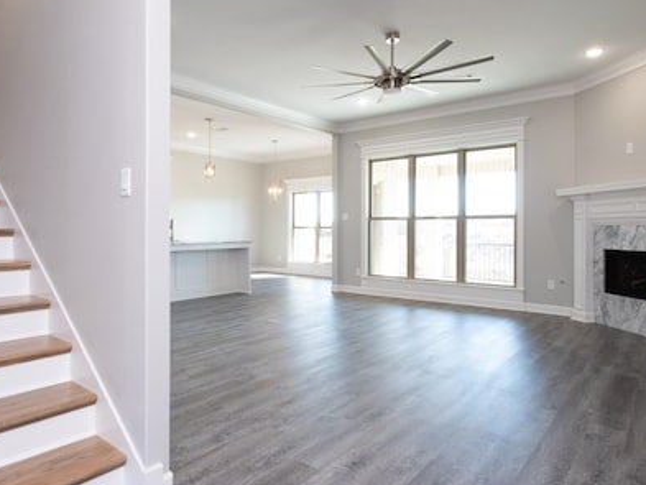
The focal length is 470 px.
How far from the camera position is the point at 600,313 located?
19.2 feet

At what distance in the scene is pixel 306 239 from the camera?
1157cm

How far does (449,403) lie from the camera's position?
3.14 m

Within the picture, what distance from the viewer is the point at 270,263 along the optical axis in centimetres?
1219

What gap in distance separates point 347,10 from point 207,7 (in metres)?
1.19

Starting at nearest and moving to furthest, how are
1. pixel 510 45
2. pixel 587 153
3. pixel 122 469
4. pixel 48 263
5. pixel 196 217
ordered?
pixel 122 469 < pixel 48 263 < pixel 510 45 < pixel 587 153 < pixel 196 217

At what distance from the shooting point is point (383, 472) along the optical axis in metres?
2.24

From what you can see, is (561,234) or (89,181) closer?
(89,181)

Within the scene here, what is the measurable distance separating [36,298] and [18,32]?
62.6 inches

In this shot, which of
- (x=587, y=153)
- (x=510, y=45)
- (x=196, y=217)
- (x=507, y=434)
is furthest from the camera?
(x=196, y=217)

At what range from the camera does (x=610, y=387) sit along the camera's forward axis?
11.9 ft

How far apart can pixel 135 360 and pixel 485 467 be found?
67.0 inches

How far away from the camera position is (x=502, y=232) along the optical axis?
699 cm

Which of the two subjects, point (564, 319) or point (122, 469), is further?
point (564, 319)

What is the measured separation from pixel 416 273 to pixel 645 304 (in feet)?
9.92

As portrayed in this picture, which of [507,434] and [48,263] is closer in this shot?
[48,263]

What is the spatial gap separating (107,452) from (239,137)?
8071 mm

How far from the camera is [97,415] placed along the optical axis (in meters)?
1.97

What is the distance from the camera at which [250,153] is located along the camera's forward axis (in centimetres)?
1133

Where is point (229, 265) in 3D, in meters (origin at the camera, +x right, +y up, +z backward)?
(-1.60, -0.38, -7.73)

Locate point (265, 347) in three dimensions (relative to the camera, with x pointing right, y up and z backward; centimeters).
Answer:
(-55, -97, -433)

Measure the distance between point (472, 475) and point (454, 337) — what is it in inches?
109

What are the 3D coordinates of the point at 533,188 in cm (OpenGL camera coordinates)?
(275, 73, -662)
